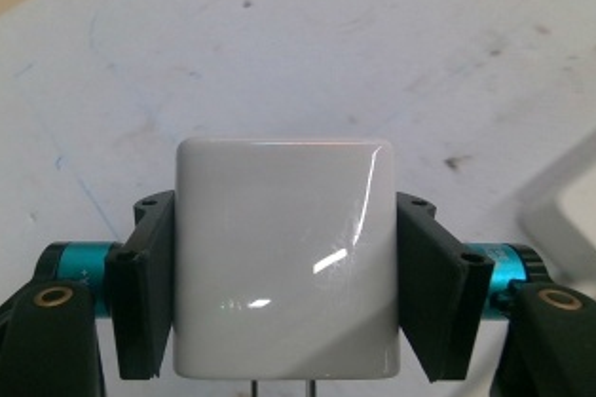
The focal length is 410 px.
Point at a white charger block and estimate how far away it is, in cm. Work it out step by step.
Location: (285, 204)
Opposite edges: (177, 260), (395, 260)
Apparent span = 395 − 177 = 218 px
True span ≈ 4.9 cm
Depth = focal length × true span / apparent span = 410 × 4.9 / 218 = 9.2 cm
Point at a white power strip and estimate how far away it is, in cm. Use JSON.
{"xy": [585, 204], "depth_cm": 18.2}
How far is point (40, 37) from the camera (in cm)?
26.2
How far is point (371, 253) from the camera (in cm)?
9.1
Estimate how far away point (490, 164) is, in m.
0.220
